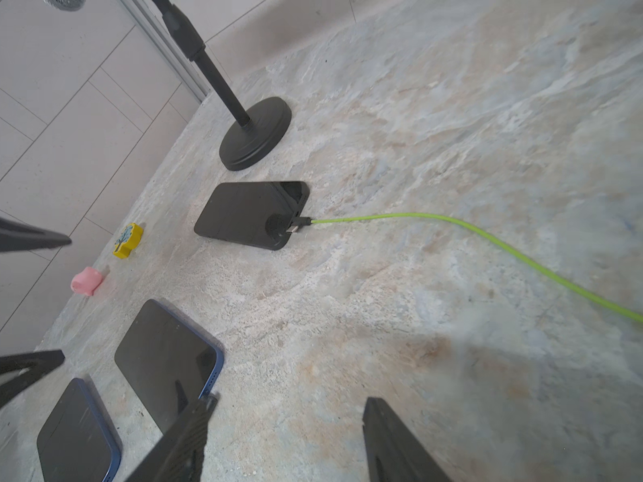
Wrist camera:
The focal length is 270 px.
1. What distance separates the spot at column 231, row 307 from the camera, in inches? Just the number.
9
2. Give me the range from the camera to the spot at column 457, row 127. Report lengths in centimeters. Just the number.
22
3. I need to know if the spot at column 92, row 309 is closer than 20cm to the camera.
no
